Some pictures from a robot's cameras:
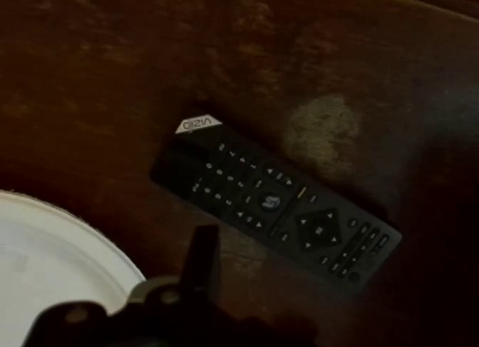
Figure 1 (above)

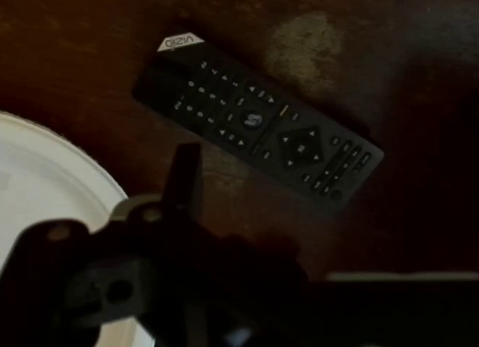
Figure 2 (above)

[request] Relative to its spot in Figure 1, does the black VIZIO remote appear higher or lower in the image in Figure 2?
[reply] higher
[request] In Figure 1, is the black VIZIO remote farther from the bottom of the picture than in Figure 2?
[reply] no
